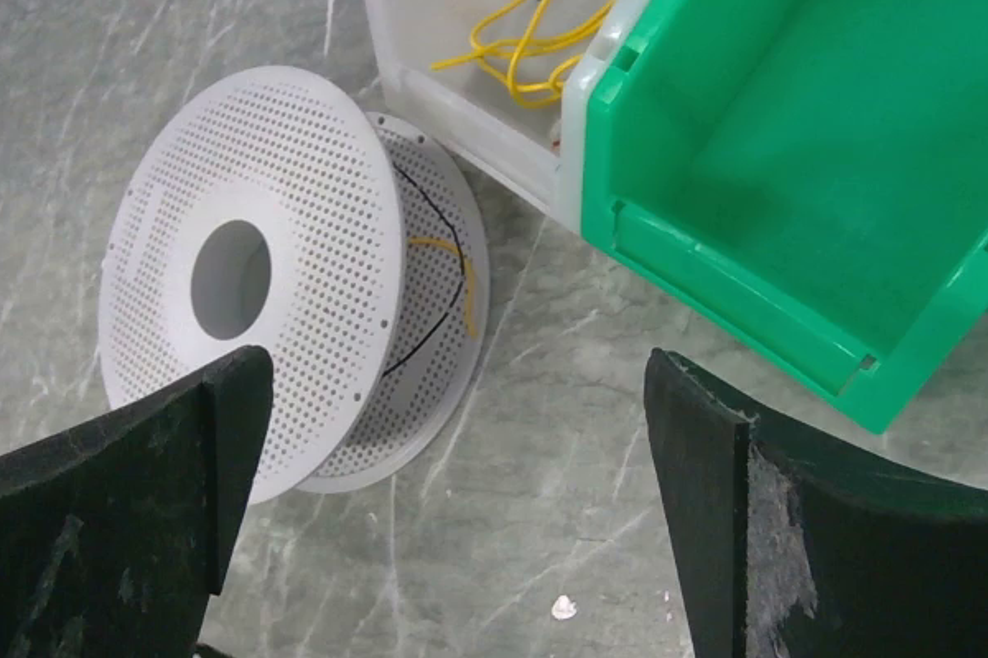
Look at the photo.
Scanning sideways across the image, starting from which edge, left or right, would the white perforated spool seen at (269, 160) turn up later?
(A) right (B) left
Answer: A
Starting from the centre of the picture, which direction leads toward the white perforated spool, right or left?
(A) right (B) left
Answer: B
